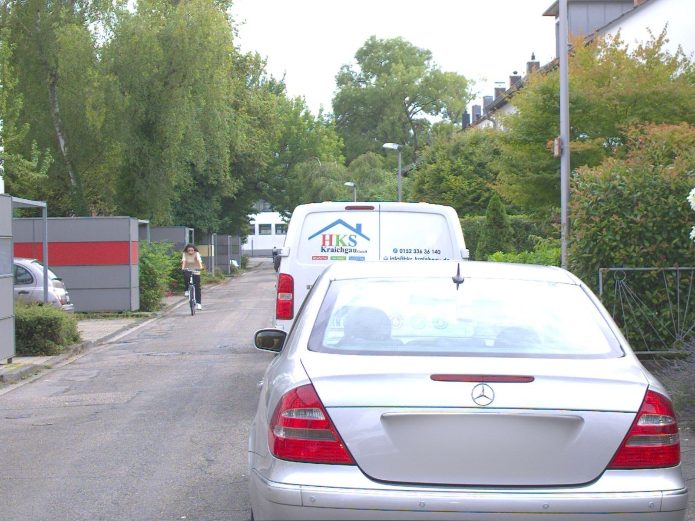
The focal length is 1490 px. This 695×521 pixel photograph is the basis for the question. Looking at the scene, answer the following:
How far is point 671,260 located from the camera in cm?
1501

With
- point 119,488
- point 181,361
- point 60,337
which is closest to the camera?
point 119,488

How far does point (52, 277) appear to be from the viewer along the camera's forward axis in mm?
28478

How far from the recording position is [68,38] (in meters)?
48.9

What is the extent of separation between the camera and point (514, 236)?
2449 centimetres

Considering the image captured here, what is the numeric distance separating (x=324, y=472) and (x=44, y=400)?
10.6 metres

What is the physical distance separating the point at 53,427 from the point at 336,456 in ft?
26.2

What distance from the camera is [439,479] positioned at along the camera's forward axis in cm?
557

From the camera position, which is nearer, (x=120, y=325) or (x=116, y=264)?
(x=120, y=325)

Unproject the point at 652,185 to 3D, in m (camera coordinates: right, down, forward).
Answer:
(3.11, -0.76, 15.19)

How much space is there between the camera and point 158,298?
38315 millimetres

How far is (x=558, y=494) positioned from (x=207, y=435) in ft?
22.5

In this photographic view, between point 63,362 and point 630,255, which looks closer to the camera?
point 630,255

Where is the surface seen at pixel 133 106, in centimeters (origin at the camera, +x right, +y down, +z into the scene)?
(-683, -489, 4749)

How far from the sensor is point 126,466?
416 inches

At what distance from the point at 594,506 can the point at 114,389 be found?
11.6 metres

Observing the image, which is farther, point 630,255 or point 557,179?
point 557,179

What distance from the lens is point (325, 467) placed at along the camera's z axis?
17.9 feet

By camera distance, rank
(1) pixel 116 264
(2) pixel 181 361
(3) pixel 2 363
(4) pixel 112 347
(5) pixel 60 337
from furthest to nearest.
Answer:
(1) pixel 116 264, (4) pixel 112 347, (5) pixel 60 337, (2) pixel 181 361, (3) pixel 2 363

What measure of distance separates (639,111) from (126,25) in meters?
29.8

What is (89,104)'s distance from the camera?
4970 cm

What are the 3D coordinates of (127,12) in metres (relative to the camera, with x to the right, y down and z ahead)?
(-7.86, -8.77, 53.00)

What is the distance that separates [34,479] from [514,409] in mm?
5287
